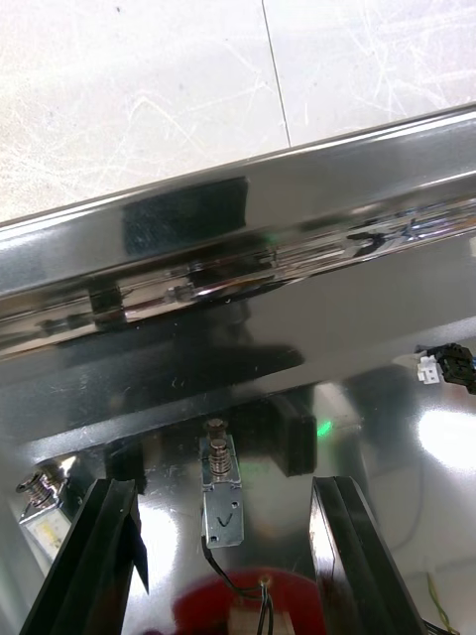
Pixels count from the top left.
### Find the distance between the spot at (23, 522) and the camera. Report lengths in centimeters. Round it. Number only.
10

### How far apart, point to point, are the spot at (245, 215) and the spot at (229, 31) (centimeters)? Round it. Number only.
5

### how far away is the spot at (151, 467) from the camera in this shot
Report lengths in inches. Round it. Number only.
4

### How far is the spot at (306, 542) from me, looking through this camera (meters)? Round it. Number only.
0.12

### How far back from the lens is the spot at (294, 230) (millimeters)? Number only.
69

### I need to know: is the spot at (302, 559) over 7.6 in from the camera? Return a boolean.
False

